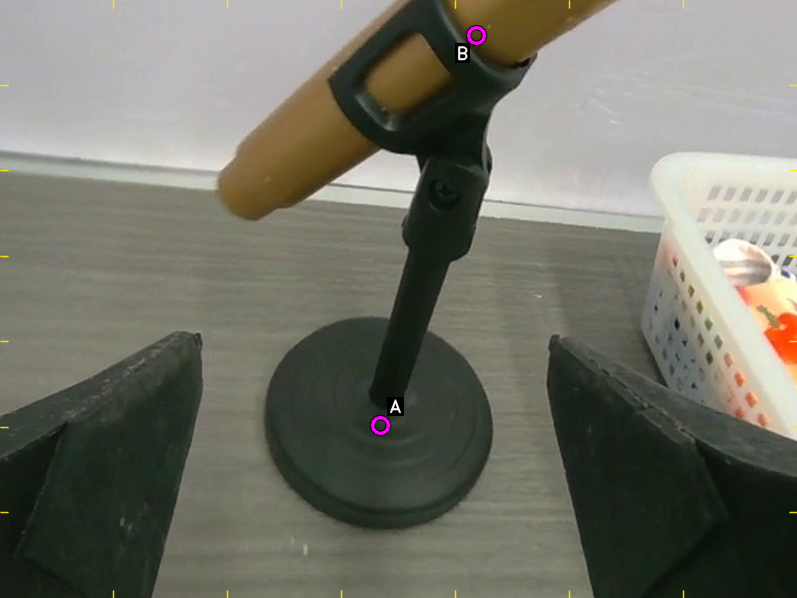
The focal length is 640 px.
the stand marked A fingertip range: 6.1 in.
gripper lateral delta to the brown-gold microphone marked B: Right by 1.0 in.
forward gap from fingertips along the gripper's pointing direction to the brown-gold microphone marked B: 2.6 in.
